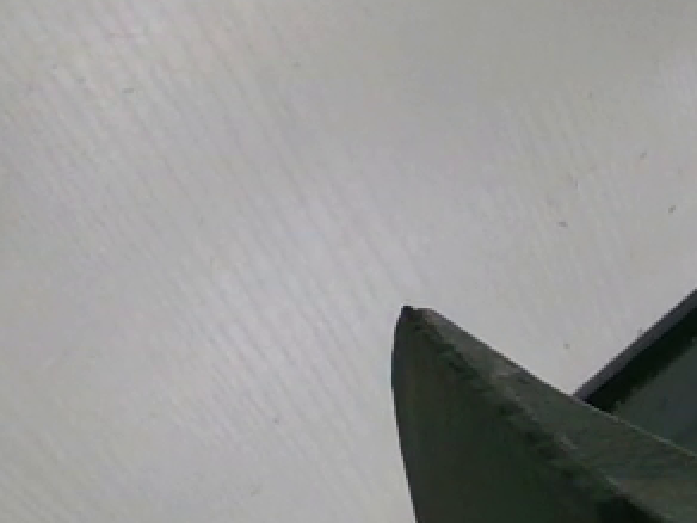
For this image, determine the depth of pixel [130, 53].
Approx. 0.24 meters.
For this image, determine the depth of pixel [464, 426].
Approx. 0.12 meters.
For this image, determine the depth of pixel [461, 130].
Approx. 0.31 meters.
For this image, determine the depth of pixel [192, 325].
Approx. 0.29 meters.
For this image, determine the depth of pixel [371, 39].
Approx. 0.28 meters.
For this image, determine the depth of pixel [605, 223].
Approx. 0.36 meters.
